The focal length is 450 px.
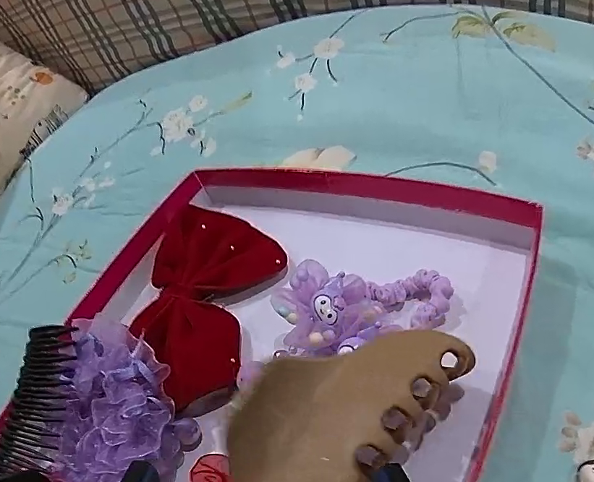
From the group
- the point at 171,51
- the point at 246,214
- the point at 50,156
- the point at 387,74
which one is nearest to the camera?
the point at 246,214

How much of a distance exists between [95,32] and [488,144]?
0.449 metres

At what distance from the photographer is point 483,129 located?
0.257 metres

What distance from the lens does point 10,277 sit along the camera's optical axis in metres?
0.326

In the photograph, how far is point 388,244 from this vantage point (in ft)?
0.747

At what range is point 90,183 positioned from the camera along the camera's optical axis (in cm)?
36.4

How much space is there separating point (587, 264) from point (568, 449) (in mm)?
97

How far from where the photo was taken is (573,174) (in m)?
0.224

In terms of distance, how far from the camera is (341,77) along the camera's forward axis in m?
0.322

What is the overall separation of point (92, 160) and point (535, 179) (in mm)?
355

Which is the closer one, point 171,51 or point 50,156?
point 50,156

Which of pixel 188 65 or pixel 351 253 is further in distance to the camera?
pixel 188 65

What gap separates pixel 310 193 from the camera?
0.255 metres

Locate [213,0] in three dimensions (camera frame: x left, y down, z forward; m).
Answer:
(0.075, -0.249, 0.402)

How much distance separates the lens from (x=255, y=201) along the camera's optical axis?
0.277 m

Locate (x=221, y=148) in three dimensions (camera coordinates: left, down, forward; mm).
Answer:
(54, -70, 325)

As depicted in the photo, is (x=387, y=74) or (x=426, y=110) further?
(x=387, y=74)

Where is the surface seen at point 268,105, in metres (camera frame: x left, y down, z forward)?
(0.019, -0.105, 0.333)

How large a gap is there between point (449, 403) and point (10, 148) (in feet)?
1.705

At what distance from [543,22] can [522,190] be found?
180 mm

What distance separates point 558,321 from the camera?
0.175 metres

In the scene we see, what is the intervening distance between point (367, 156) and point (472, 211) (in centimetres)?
8.5

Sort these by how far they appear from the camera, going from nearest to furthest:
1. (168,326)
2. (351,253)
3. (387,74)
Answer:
(168,326) < (351,253) < (387,74)
